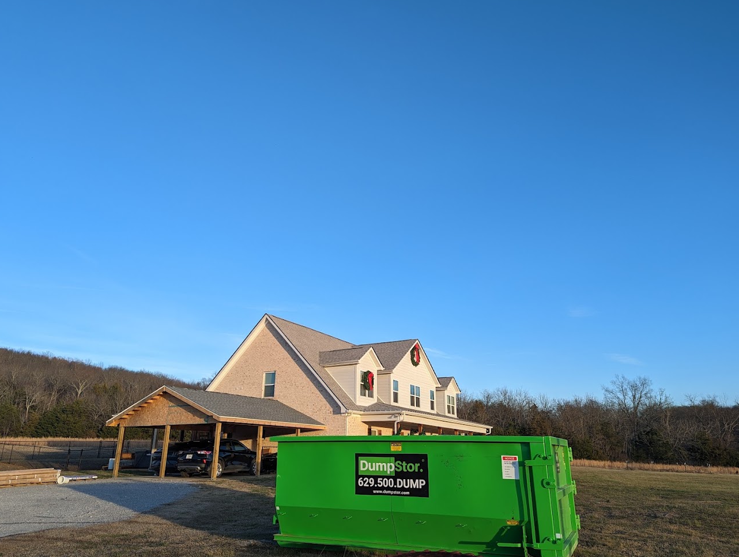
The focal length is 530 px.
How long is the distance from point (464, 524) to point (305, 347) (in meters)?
24.1

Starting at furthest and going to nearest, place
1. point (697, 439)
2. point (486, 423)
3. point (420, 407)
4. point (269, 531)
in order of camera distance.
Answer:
1. point (486, 423)
2. point (697, 439)
3. point (420, 407)
4. point (269, 531)

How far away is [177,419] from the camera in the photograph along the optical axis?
22.3 metres

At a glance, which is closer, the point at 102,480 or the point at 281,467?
the point at 281,467

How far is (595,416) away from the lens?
70.7m

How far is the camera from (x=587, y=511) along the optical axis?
540 inches

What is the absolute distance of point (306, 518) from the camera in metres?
8.27

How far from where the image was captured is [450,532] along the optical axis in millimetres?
7339

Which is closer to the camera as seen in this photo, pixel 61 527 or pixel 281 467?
pixel 281 467

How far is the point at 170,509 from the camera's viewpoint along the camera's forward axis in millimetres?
12887

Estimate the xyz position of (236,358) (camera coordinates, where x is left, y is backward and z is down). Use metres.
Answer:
(7.98, -31.48, 4.87)

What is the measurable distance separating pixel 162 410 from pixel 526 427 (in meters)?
47.2

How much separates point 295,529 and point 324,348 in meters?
25.2

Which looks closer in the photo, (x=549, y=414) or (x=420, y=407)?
(x=420, y=407)

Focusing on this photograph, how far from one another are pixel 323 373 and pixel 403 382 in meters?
6.35

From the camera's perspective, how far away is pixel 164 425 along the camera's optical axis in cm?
2270

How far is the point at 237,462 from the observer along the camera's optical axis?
75.9 feet

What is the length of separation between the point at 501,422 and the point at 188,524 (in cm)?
6092

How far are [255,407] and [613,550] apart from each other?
18.8 m

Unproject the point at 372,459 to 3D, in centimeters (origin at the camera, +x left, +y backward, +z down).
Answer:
(-4, -807, 278)

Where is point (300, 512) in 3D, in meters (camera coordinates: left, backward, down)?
(1.10, -8.31, 3.72)

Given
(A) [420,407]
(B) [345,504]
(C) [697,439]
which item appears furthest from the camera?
(C) [697,439]

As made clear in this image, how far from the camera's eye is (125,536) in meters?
9.31
